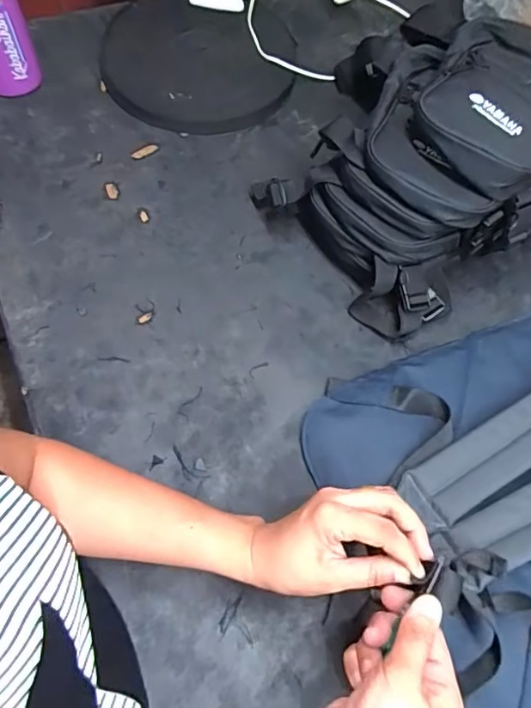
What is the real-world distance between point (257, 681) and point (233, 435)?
20.1 centimetres

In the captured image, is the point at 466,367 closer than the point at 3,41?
Yes

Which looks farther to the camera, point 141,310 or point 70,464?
point 141,310

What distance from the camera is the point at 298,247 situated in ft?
1.996

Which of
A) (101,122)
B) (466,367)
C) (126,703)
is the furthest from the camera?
(101,122)

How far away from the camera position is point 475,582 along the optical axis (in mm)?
431

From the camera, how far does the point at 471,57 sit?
1.751 feet

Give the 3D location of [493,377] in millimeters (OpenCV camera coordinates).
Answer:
(244, 23, 538)

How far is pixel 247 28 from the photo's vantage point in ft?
2.435

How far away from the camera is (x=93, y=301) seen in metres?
0.550

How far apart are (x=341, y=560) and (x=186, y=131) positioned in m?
0.566

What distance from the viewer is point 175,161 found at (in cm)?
65.1

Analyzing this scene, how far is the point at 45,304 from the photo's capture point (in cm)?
54.6

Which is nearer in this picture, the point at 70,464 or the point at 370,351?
the point at 70,464

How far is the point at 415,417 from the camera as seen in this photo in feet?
1.638

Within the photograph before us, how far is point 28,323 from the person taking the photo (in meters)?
0.534

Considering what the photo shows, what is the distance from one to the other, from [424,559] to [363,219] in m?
0.326

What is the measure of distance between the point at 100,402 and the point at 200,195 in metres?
0.289

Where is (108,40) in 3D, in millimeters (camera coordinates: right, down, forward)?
(-219, -440, 685)

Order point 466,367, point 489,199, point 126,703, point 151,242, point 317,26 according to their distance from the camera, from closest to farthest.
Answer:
1. point 126,703
2. point 489,199
3. point 466,367
4. point 151,242
5. point 317,26

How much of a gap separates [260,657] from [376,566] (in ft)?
0.481

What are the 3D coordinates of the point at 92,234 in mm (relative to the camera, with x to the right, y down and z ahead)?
(-205, -143, 595)

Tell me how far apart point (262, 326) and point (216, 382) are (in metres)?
0.083
